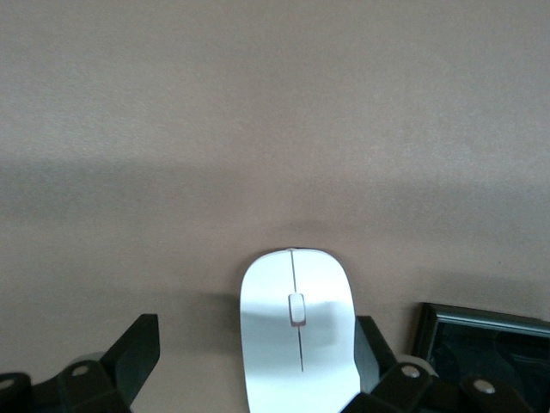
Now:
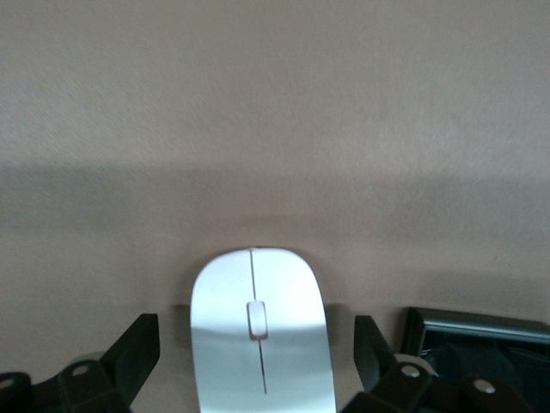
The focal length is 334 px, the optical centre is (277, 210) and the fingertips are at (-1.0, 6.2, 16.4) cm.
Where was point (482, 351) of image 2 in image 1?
[486, 342]
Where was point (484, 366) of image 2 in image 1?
[487, 355]
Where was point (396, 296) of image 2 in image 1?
[412, 293]
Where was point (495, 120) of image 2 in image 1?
[503, 143]
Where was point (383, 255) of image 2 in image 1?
[402, 257]
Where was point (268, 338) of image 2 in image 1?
[306, 324]
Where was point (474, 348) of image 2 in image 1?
[480, 339]
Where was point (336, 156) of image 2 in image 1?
[364, 171]
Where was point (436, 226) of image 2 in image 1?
[448, 233]
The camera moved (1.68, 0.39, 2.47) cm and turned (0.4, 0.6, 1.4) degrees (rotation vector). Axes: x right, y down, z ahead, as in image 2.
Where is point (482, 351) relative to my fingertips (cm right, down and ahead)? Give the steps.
Same point in image 1: (486, 342)
Lens distortion: small, but the shift is too small to rely on once the turn is undone
Estimated depth ≈ 14.5 cm
Right of the camera = (x - centre x) * depth / focal length = (482 - 277) * 14.5 / 334 = 8.9 cm
Down from the camera = (y - centre y) * depth / focal length = (351 - 210) * 14.5 / 334 = 6.1 cm
From the fingertips = (right, down, depth) - fingertips = (8.9, 6.1, 14.5) - (-1.0, 6.2, 16.4) = (9.9, -0.1, -1.9) cm
Between the fingers? no
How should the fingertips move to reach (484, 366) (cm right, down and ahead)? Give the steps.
Same point in image 1: (487, 355)
Lens distortion: small, but the shift is too small to rely on once the turn is undone
Estimated depth ≈ 14.6 cm
Right of the camera = (x - centre x) * depth / focal length = (484 - 277) * 14.6 / 334 = 9.0 cm
Down from the camera = (y - centre y) * depth / focal length = (366 - 210) * 14.6 / 334 = 6.8 cm
From the fingertips = (right, down, depth) - fingertips = (9.0, 6.8, 14.6) - (-1.0, 6.2, 16.4) = (10.0, 0.6, -1.8) cm
Between the fingers? no
